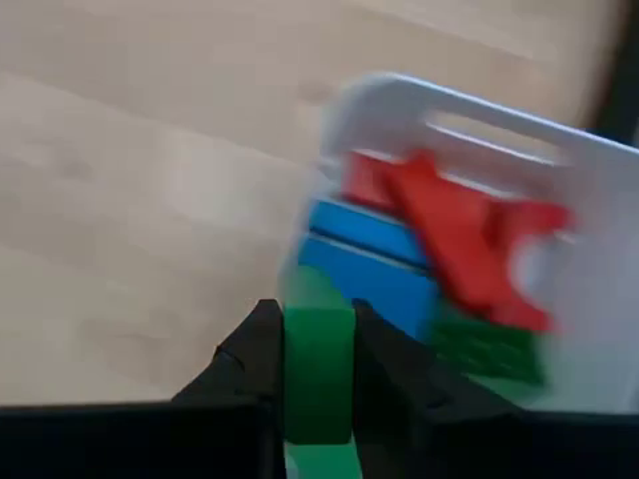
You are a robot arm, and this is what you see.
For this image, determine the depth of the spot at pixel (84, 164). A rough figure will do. The depth is 232 millimetres.
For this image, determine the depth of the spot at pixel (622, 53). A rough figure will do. The depth is 242 millimetres.
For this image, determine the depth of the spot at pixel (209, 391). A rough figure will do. The depth is 59 millimetres.
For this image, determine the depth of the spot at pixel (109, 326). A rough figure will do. The depth is 231 millimetres.
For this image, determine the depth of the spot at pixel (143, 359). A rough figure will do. The depth is 232 millimetres.
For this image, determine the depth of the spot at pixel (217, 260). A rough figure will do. The depth is 236 millimetres.
